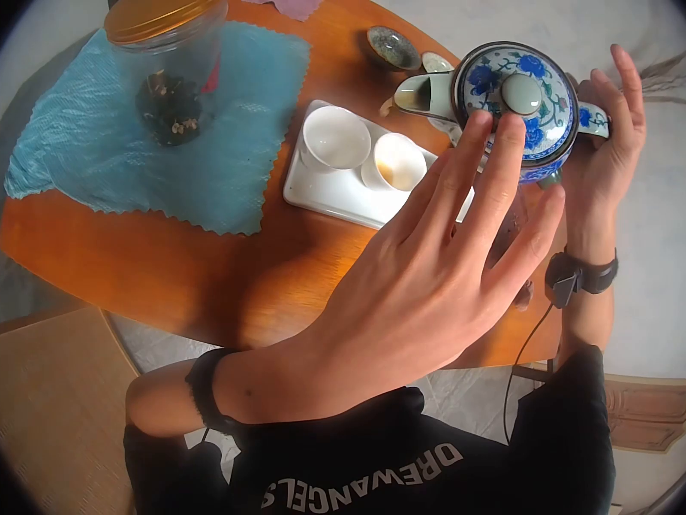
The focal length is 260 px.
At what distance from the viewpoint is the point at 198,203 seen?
214 millimetres

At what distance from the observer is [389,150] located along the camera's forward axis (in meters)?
0.230

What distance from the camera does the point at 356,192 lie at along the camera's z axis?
278 mm

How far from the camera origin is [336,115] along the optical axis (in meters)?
0.213

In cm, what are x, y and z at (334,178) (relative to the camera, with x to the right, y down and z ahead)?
(-0.9, -8.3, 26.9)

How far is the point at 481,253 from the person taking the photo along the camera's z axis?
0.107m

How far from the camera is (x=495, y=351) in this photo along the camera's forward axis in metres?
0.387

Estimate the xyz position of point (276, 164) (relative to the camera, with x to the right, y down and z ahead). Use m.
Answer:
(-0.067, -0.093, 0.247)

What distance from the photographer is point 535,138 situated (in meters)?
0.109

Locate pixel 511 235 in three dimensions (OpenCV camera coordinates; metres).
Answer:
(0.290, -0.037, 0.388)

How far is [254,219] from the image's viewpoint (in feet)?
0.776

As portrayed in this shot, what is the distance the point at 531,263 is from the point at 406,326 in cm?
7.1

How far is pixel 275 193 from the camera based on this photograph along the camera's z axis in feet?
0.804
